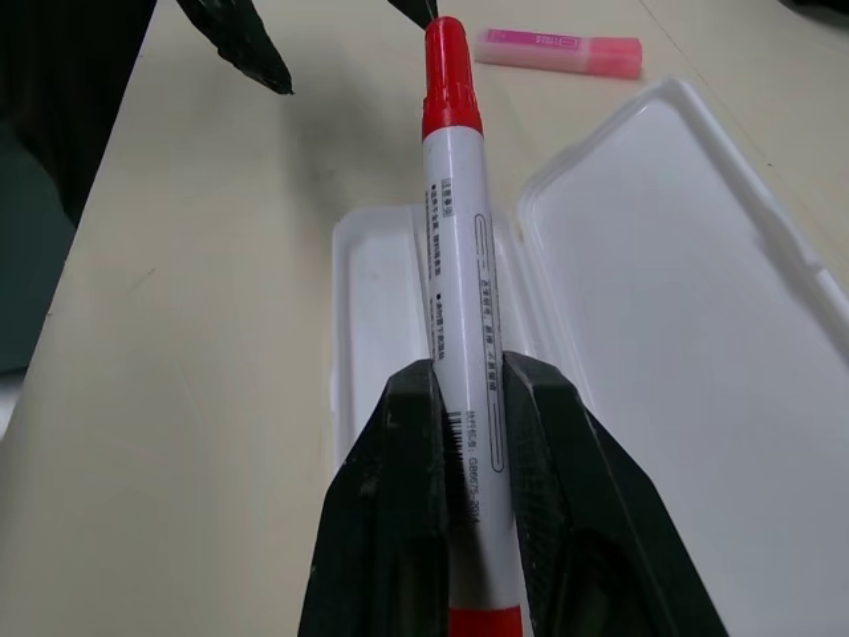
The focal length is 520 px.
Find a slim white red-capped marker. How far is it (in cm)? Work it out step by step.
Pixel: (460, 246)
Edge pixels: (432, 330), (499, 325)
Span in the image = sqrt((499 - 432)**2 + (330 - 325)**2) = 67 px
Physical span ~ 1.3 cm
Depth = focal length * physical span / span in the image = 520 * 1.3 / 67 = 10.1 cm
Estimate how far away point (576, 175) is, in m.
0.227
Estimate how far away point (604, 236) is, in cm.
20.7
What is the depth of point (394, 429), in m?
0.070
